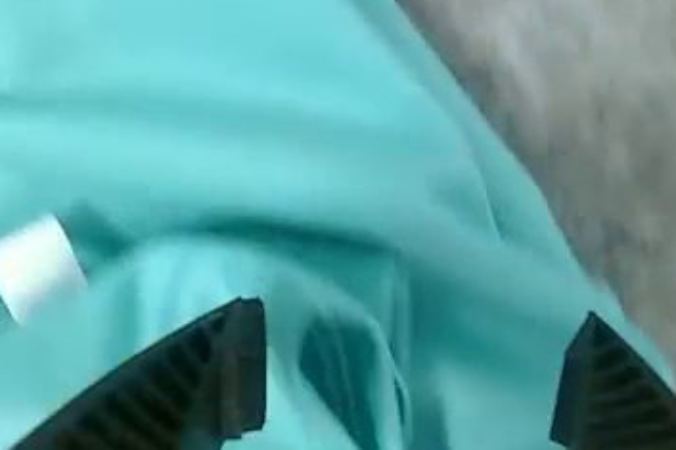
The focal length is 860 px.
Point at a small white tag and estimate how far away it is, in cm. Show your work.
Position in the image: (31, 269)
Edges: (14, 233), (49, 294)
Span in pixels = √((49 - 14)² + (294 - 233)²) = 70 px
Actual span ≈ 1.3 cm
Depth = focal length · actual span / span in pixels = 860 · 1.3 / 70 = 16.0 cm
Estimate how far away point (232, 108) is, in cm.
15.1
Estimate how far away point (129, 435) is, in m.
0.099
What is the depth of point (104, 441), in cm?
9.7
